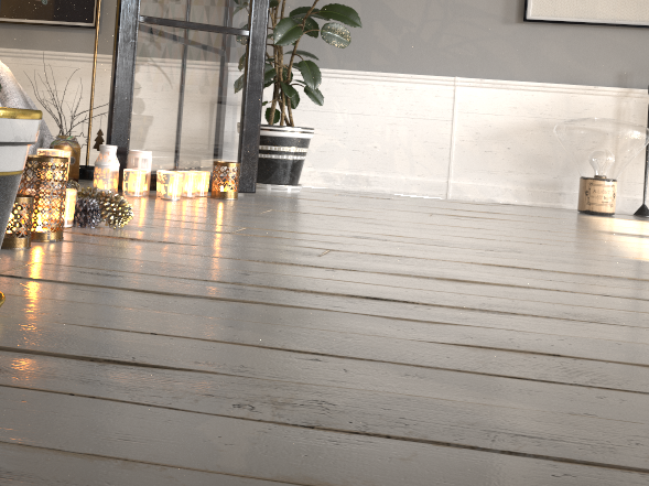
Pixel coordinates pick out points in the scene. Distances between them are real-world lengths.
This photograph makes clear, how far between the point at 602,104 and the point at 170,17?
2.15m

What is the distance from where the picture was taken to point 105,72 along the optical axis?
5.07 metres

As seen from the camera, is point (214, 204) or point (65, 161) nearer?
point (65, 161)

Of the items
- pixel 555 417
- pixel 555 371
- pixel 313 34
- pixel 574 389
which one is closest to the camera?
pixel 555 417

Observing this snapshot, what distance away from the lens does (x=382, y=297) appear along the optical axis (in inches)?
71.0

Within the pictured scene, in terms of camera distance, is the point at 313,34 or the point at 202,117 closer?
the point at 202,117

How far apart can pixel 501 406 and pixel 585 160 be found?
3.36 metres

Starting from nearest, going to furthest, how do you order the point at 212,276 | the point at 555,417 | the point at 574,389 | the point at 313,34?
the point at 555,417
the point at 574,389
the point at 212,276
the point at 313,34

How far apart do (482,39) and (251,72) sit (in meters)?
1.36

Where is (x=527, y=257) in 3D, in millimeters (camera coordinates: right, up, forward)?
(535, -36, 2591)

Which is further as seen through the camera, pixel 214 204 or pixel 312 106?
pixel 312 106

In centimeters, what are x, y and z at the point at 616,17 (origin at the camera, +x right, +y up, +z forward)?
(139, 107, 455)

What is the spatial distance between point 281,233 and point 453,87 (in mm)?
2273

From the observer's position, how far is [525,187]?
473cm

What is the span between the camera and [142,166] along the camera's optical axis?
3.55 metres

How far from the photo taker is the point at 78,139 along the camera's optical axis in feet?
16.8

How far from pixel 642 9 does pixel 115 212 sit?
3.05 meters

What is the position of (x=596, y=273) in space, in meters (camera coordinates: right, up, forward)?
(0.65, -0.07, 2.34)

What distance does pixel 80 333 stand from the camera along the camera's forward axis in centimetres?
134

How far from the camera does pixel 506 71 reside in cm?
469

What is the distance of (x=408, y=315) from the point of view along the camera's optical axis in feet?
5.41

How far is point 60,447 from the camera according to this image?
0.89 m

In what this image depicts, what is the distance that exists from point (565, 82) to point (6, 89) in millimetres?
2581
